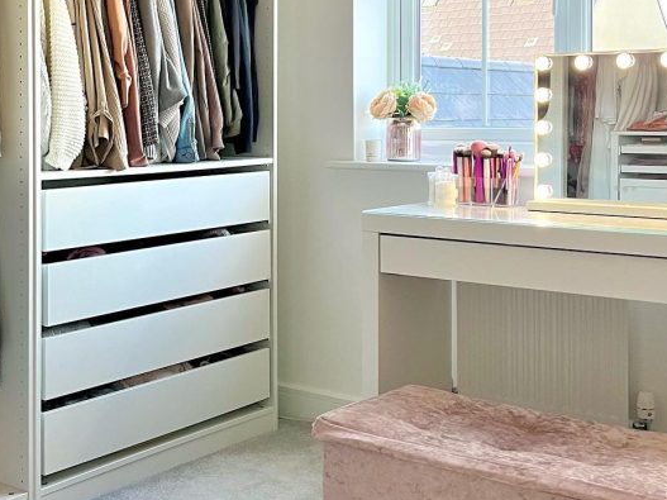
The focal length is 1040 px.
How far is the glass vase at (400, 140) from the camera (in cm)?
353.3
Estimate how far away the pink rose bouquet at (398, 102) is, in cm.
352.1
